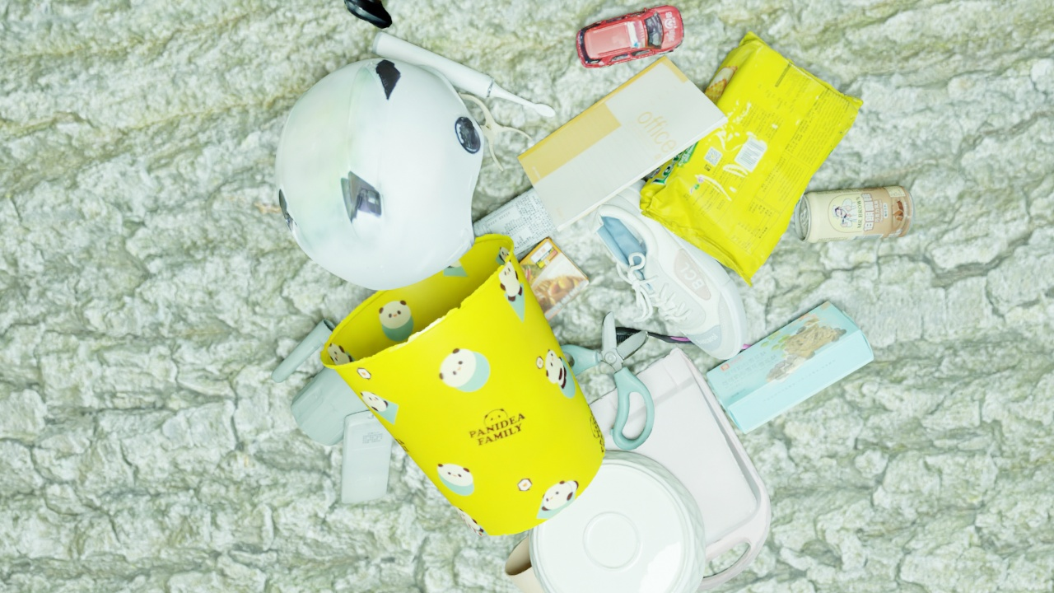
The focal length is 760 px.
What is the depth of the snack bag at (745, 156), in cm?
81.9
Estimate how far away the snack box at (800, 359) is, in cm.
88.1
